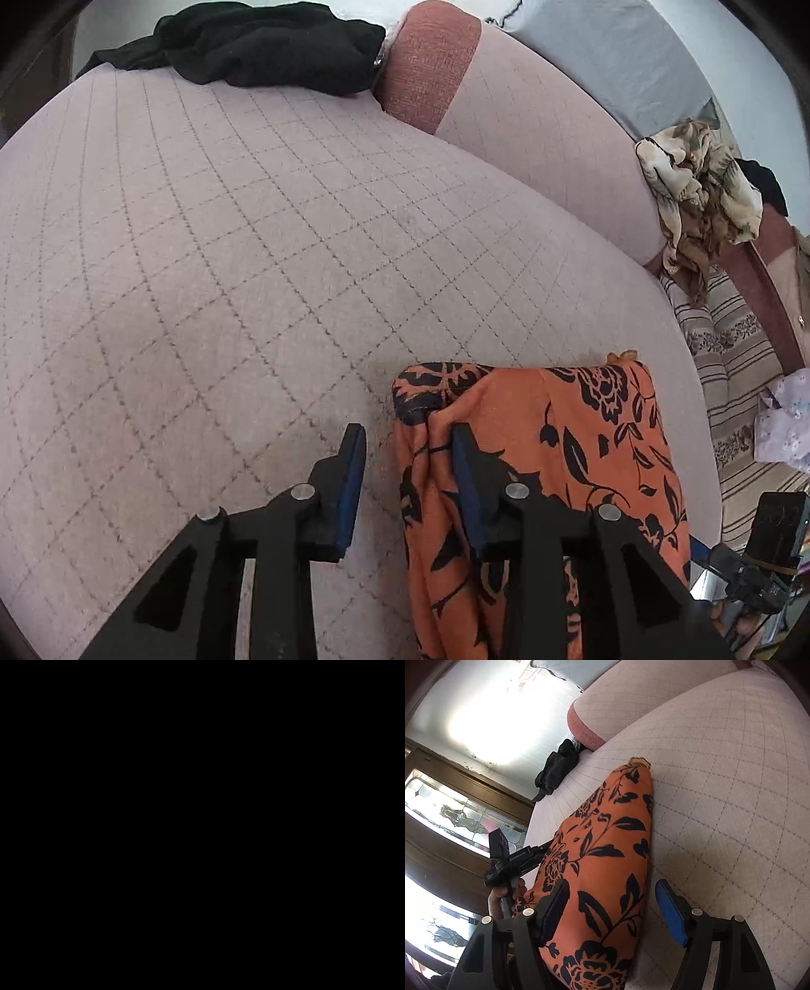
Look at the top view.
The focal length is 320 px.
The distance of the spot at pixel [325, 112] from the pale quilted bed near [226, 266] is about 0.24 m.
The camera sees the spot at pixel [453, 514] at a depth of 0.10 m.
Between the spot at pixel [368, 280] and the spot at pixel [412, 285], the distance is 0.03 m.
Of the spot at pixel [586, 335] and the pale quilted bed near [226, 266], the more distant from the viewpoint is the spot at pixel [586, 335].
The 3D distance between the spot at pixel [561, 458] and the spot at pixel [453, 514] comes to 0.07 m.
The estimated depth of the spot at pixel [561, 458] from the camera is 0.14 m.
